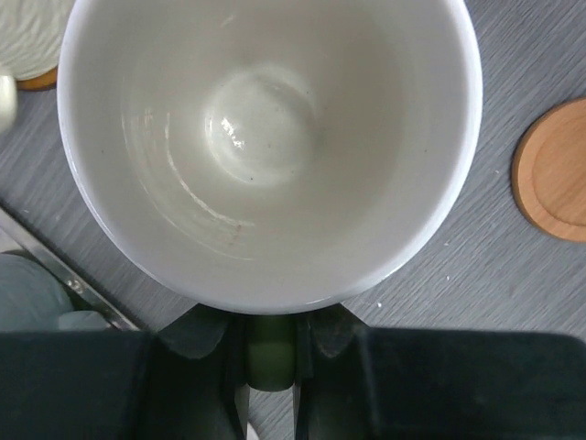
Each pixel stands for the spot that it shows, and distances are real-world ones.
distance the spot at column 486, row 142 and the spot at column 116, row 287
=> Close to 27.6 centimeters.
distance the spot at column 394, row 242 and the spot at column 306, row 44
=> Close to 6.1 centimeters.
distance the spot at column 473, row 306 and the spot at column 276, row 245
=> Close to 22.2 centimeters.
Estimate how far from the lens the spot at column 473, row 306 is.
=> It's 27.6 centimeters away.
